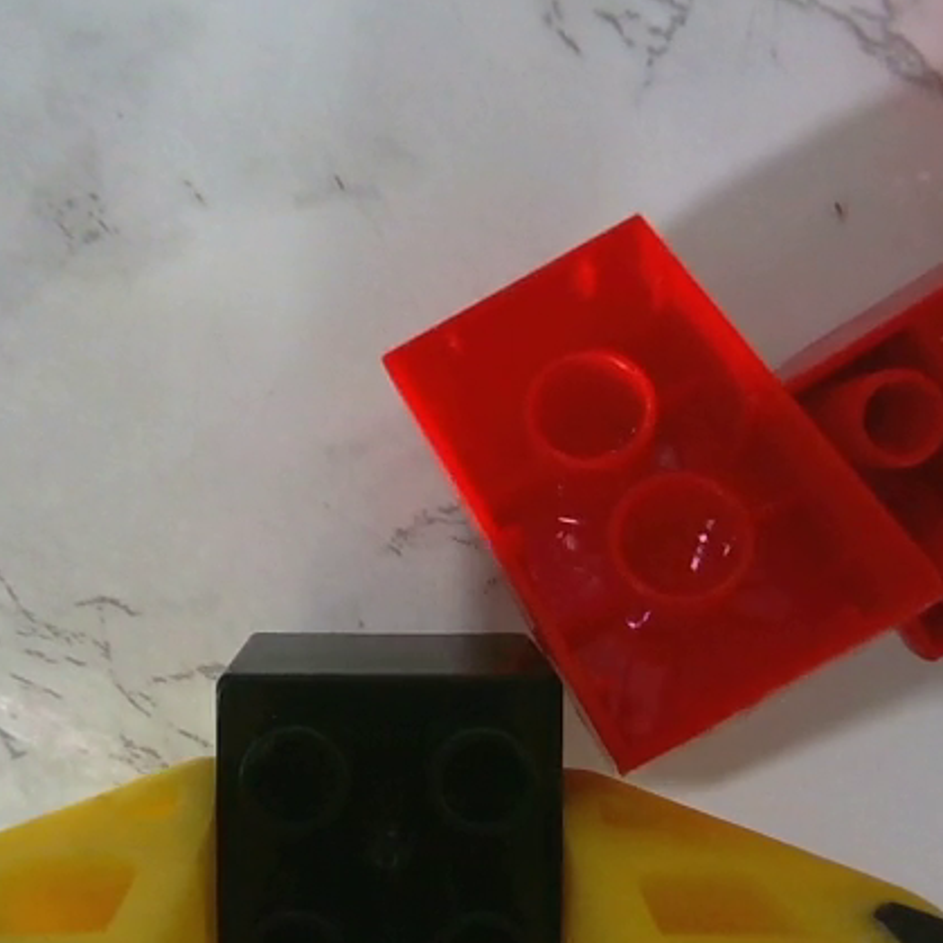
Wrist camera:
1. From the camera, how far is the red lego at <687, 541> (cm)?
8.2 centimeters
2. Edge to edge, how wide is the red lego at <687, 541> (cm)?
3.2 centimeters
